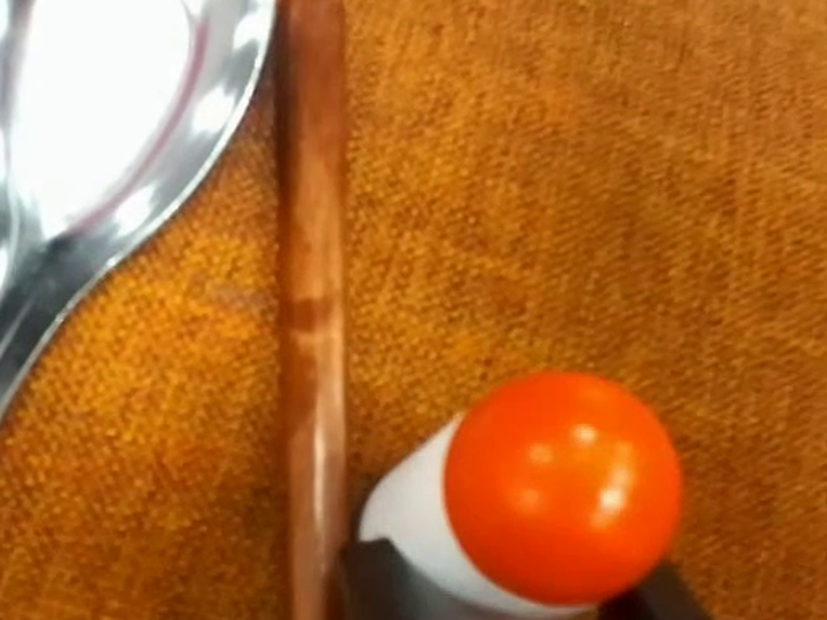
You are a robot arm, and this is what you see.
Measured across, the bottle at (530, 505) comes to 1.4 inches.
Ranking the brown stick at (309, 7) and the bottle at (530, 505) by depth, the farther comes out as the brown stick.
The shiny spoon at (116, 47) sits 7.2 inches from the camera.
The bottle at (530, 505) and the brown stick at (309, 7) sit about 4.3 inches from each other.
